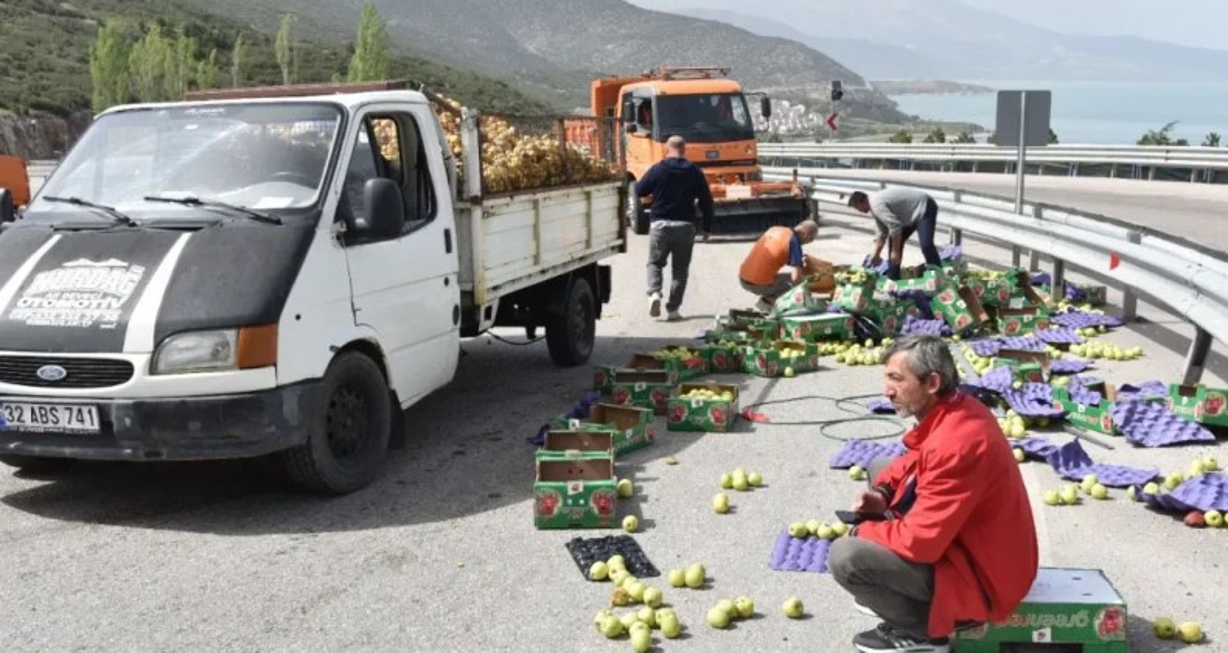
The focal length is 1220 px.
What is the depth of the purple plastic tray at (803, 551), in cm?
594.9
